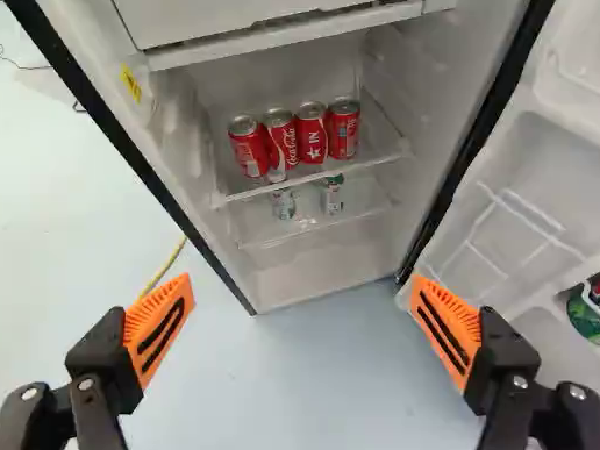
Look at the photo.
Input: Say the depth of the fridge seen at (430, 95).
Output: 439 mm
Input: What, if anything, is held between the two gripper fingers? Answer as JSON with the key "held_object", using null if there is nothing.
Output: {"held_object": null}
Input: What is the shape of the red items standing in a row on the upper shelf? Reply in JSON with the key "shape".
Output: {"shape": "cylinder"}
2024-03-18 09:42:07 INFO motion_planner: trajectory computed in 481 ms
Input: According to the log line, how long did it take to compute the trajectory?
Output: The trajectory took 481 ms to compute.
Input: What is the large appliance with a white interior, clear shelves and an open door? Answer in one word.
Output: Fridge
